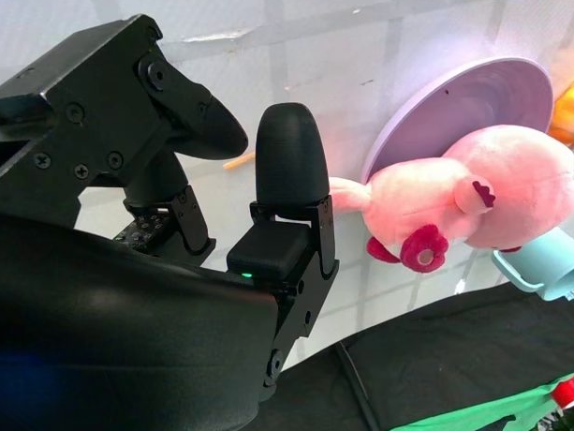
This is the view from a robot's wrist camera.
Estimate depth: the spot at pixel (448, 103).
about 317 millimeters

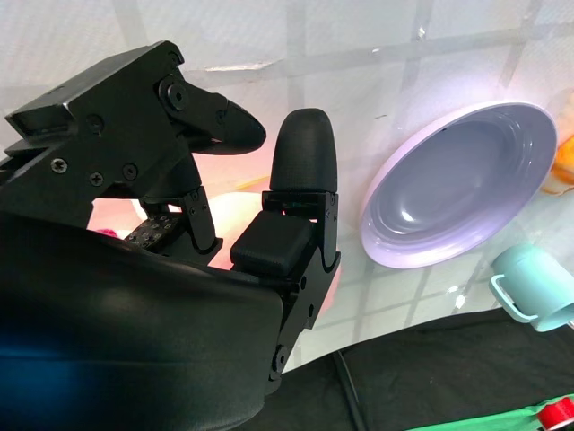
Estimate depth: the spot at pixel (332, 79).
about 250 millimeters

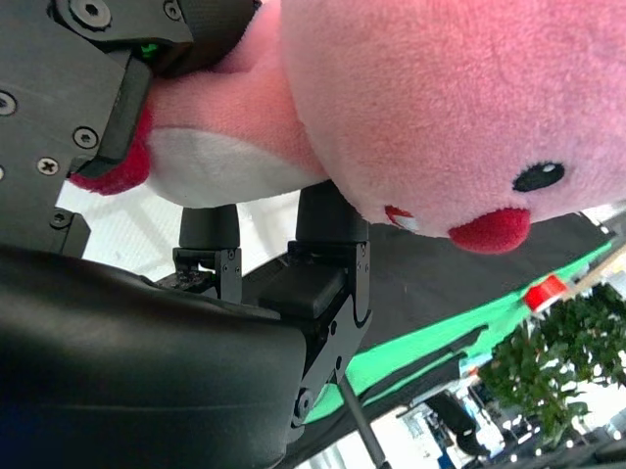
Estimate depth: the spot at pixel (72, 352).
about 54 millimeters

